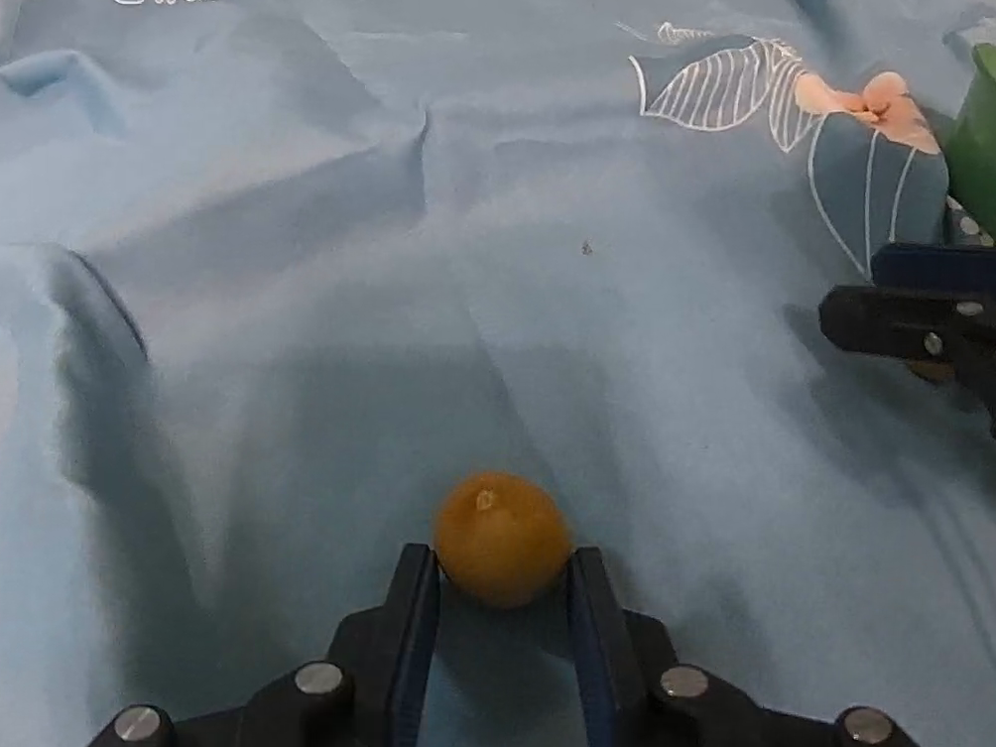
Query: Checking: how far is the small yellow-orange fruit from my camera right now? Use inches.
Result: About 4.3 inches.
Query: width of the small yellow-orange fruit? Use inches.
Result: I'd say 1.0 inches.
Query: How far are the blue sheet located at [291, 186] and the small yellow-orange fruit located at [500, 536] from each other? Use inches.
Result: ~4.3 inches
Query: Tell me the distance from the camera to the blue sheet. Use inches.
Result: I'd say 5.9 inches.
